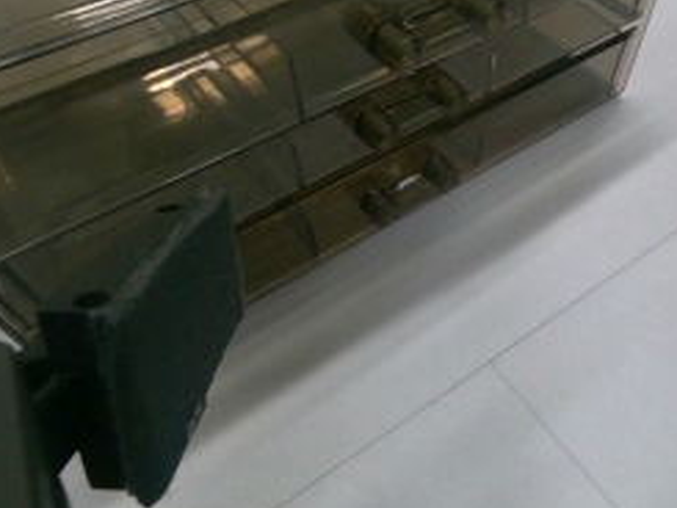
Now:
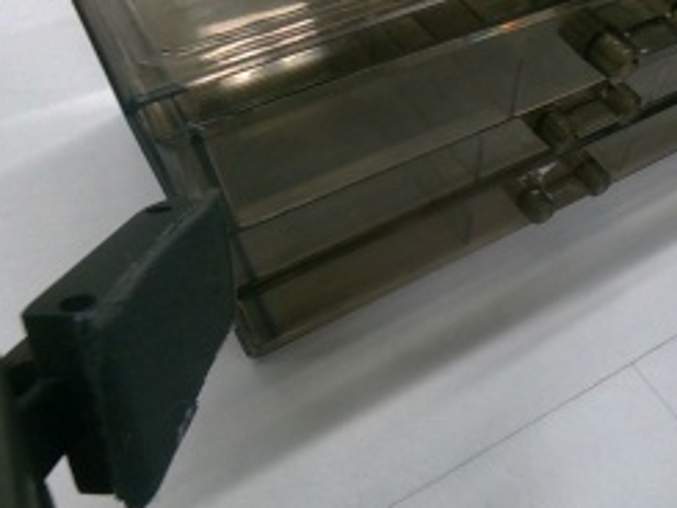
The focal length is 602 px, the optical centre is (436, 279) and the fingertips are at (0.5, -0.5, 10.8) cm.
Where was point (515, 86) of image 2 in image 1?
[296, 87]
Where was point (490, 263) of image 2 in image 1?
[344, 272]
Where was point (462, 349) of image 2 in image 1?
[312, 364]
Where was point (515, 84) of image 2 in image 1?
[294, 84]
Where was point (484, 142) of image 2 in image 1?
[296, 146]
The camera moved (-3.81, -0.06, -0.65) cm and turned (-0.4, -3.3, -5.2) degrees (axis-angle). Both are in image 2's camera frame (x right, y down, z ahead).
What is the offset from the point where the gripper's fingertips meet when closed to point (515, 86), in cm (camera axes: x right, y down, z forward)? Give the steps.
Match in image 1: (296, 87)
Lens distortion: small
With the camera's turn undone = (296, 87) rotated by (0.4, 3.3, 5.2) degrees = (350, 74)
Disparity in x = 350 - 515 = -165 px
Pixels from centre = 350 - 436 = -86 px
Depth = (focal length * move right - pixels from centre * move ahead) / disparity = (602 * (-3.81) - (-86) * (-0.65)) / (-165) = (-2293.62 - 55.9) / (-165) = -2349.52 / (-165) = 14.2 cm
Right of the camera = (x - centre x) * depth / focal length = (515 - 436) * 14.2 / 602 = 1.9 cm
Down from the camera = (y - centre y) * depth / focal length = (86 - 279) * 14.2 / 602 = -4.6 cm
Offset = (right, down, depth) - fingertips = (1.9, -4.6, 14.2) - (0.5, -0.5, 10.8) = (1.4, -4.1, 3.4) cm
Between the fingers? no
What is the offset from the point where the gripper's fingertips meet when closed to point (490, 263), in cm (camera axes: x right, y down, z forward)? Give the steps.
Match in image 1: (344, 272)
Lens distortion: small
With the camera's turn undone = (344, 272) rotated by (0.4, 3.3, 5.2) degrees = (380, 261)
Disparity in x = 380 - 490 = -110 px
Pixels from centre = 380 - 436 = -56 px
Depth = (focal length * move right - pixels from centre * move ahead) / disparity = (602 * (-3.81) - (-56) * (-0.65)) / (-110) = (-2293.62 - 36.4) / (-110) = -2330.02 / (-110) = 21.2 cm
Right of the camera = (x - centre x) * depth / focal length = (490 - 436) * 21.2 / 602 = 1.9 cm
Down from the camera = (y - centre y) * depth / focal length = (263 - 279) * 21.2 / 602 = -0.6 cm
Offset = (right, down, depth) - fingertips = (1.9, -0.6, 21.2) - (0.5, -0.5, 10.8) = (1.4, -0.1, 10.4) cm
Between the fingers? no
